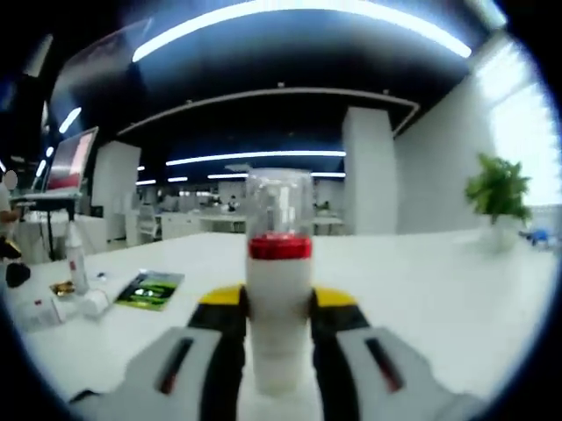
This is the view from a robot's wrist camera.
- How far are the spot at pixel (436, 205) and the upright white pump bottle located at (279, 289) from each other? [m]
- Roughly 3.032 m in a straight line.
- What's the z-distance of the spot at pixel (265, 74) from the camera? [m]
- It's about 2.068 m away.
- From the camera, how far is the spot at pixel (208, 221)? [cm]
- I'd estimate 273.8 cm.
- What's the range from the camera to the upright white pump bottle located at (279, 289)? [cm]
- 9.4 cm, roughly.
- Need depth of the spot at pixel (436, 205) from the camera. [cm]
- Around 199.3 cm.
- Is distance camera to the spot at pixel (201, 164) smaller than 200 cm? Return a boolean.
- False
